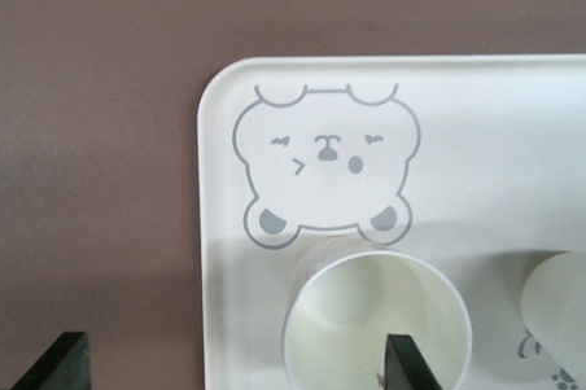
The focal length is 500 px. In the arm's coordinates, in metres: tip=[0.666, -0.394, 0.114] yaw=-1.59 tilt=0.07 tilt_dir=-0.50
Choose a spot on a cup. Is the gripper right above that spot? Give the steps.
Cup: pixel (375, 341)
Spot straight below the gripper: (244, 277)
Offset right in the image ≈ 0.072 m
Offset up in the image ≈ -0.038 m
Image right, in the arm's axes = (cos(yaw), sin(yaw)) = (cos(-1.59), sin(-1.59)) = (-0.019, -1.000)
Image up, in the arm's axes = (-sin(yaw), cos(yaw)) = (1.000, -0.019)
Move = offset right × image right + offset up × image up = 0.072 × (-0.019, -1.000) + (-0.038) × (1.000, -0.019) = (-0.039, -0.071) m
Target = tip + move = (0.666, -0.394) + (-0.039, -0.071) = (0.627, -0.465) m
Length of the move = √((-0.039)² + (-0.071)²) = 0.081 m
Lined up (within 0.02 m)? 0.081 ≥ 0.02, so no
